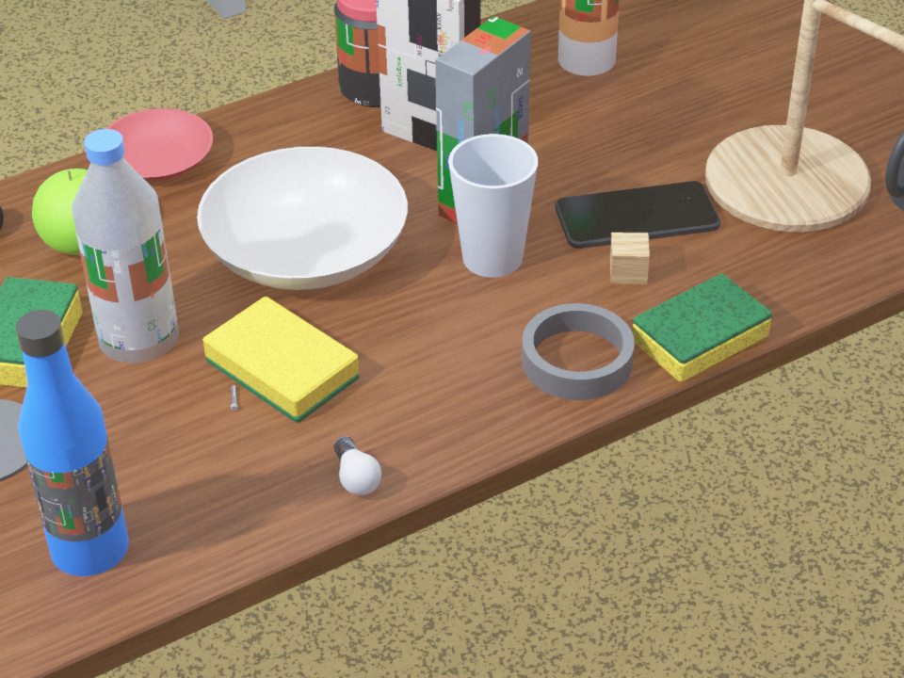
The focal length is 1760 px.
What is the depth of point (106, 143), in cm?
138.3
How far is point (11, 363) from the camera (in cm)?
146.6
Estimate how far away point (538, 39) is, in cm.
186.3
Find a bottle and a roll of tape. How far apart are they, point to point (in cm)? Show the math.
Bottle: at (123, 255), depth ≈ 142.3 cm
Roll of tape: at (573, 379), depth ≈ 144.9 cm
Offset in the image plane ≈ 37.9 cm
Depth offset = 144.9 − 142.3 = 2.6 cm
Straight-line distance = √(offset in the image plane² + depth offset²) = √(37.9² + 2.6²) = 38.0 cm
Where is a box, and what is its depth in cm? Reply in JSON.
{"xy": [480, 94], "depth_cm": 153.3}
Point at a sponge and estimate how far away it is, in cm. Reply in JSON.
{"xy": [282, 359], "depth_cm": 146.5}
